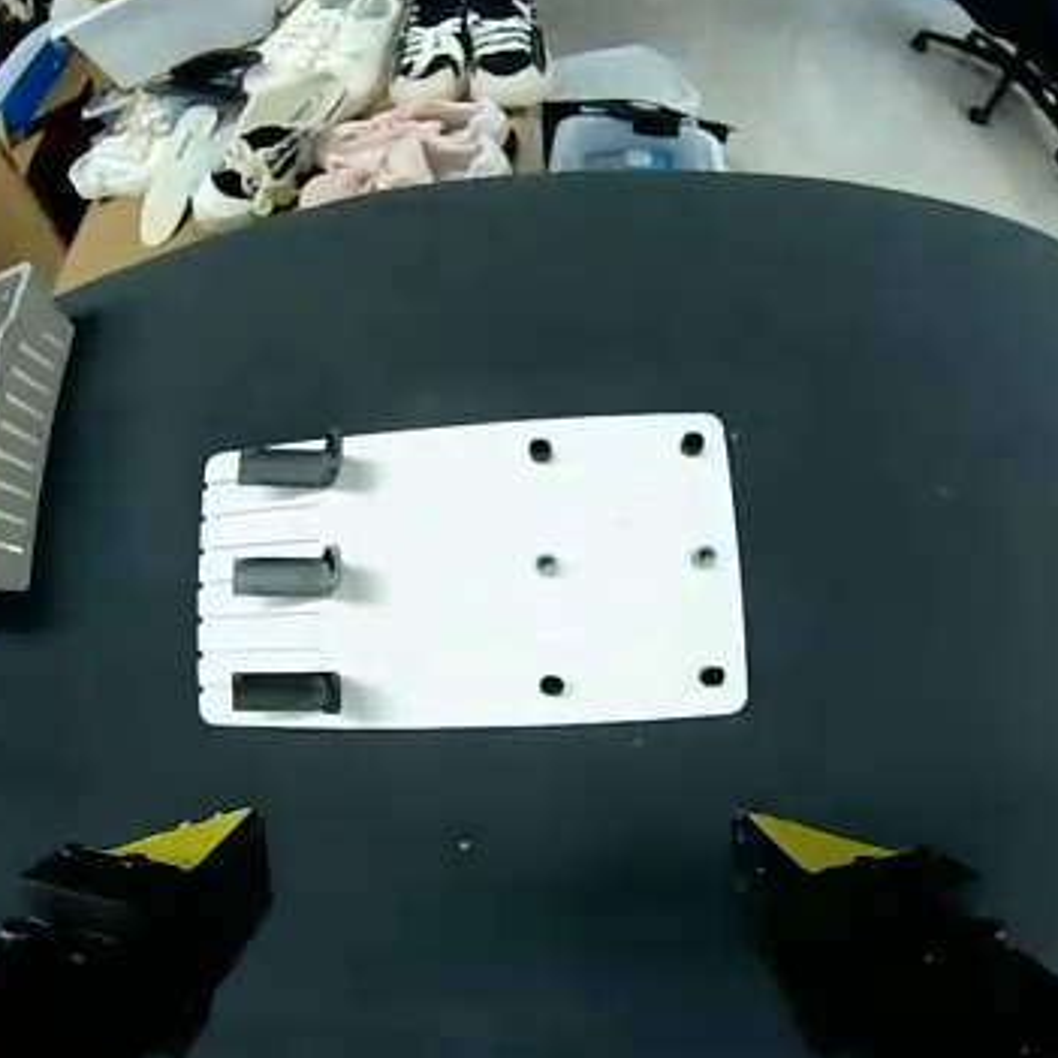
Operator: How wide should I open the fingers to get around the board? Answer in inches. Round it.
Robot: about 6 inches
